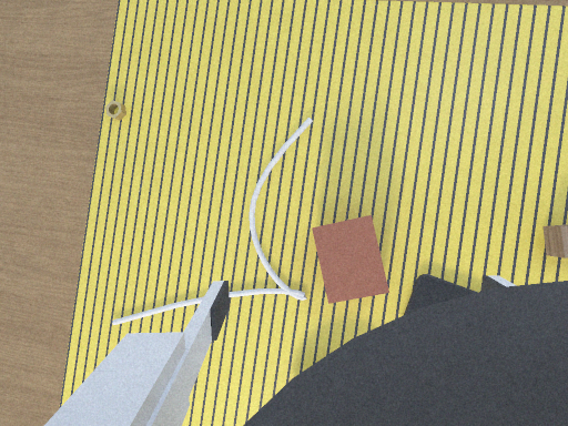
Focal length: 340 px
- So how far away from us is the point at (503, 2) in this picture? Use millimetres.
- Around 1147 millimetres.
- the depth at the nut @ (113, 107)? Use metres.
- Roughly 0.414 metres from the viewpoint.
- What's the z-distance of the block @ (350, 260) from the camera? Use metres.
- Estimated at 0.313 metres.
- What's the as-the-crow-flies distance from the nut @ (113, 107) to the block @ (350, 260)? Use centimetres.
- That's roughly 33.0 centimetres.
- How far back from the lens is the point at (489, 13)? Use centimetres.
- That's 34.9 centimetres.
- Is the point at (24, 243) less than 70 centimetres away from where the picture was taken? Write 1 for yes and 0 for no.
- 0
